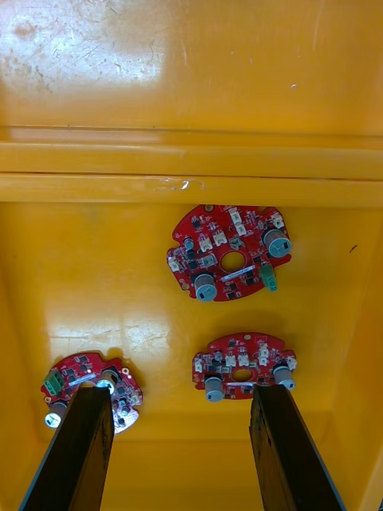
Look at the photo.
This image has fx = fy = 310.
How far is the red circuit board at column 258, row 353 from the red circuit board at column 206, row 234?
5 inches.

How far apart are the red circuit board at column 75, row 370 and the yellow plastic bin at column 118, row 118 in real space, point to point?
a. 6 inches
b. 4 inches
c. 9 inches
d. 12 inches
c.

